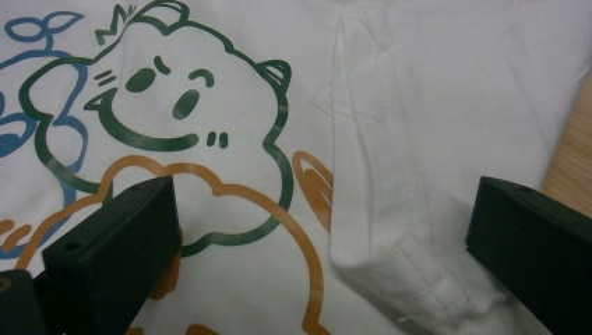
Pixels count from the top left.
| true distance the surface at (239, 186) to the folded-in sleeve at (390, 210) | 52 millimeters |
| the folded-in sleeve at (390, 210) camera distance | 102 millimeters |
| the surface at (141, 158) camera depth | 110 millimeters |
